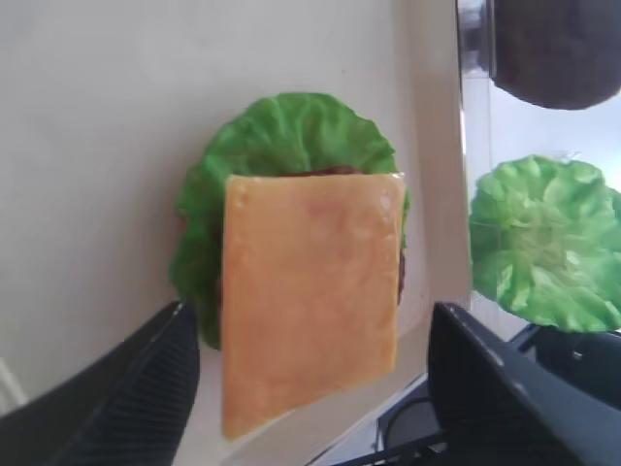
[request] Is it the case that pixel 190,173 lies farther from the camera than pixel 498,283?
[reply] No
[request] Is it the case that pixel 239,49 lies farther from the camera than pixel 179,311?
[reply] Yes
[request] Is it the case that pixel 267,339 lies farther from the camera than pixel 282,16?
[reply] No
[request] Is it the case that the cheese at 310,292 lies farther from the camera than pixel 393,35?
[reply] No
